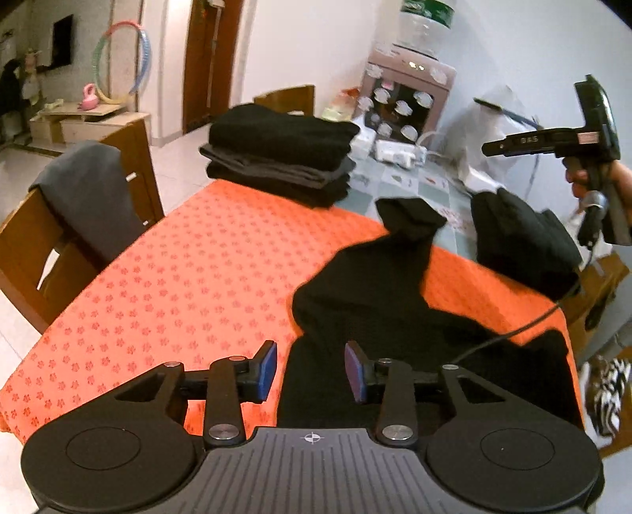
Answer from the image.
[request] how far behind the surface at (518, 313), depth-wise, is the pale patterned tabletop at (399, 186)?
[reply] 25 cm
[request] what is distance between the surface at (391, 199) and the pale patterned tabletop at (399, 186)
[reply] 13 cm
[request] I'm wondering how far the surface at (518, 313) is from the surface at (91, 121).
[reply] 346 cm
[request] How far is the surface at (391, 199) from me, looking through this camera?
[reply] 60 cm
